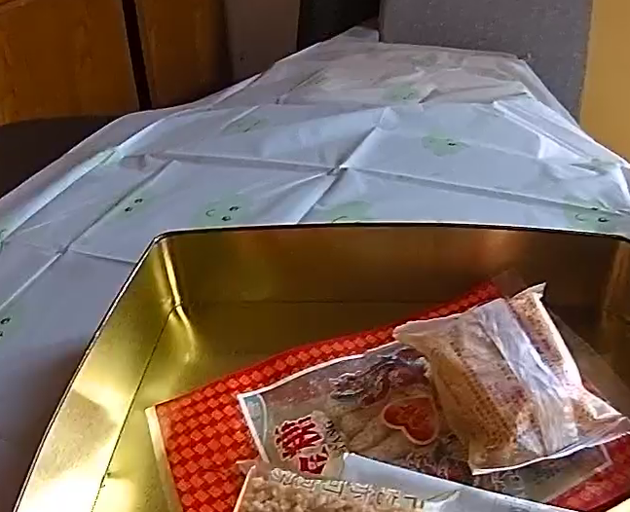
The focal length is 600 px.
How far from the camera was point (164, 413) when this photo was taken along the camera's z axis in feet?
0.910

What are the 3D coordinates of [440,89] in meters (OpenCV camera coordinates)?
(0.151, -0.209, 0.707)

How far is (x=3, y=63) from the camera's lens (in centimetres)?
86.3

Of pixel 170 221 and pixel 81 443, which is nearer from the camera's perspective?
pixel 81 443

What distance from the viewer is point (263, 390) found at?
283 millimetres

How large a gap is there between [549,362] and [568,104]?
83.4 centimetres

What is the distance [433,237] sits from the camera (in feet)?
1.061

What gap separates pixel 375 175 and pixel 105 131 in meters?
0.346

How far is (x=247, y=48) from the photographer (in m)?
1.485

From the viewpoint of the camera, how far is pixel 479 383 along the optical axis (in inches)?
9.09

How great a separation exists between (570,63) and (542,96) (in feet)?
0.592

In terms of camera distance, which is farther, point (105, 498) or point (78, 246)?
point (78, 246)

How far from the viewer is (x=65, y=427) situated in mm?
224

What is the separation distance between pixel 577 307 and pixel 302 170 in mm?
261

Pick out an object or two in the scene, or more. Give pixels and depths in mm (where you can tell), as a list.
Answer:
- red checked packet (221,426): 267 mm
- clear-wrapped pastry (512,375)

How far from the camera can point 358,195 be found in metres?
0.463

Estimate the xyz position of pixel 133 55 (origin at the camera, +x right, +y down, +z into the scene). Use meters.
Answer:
(-0.369, -0.429, 1.165)

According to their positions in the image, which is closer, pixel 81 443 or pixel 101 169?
pixel 81 443
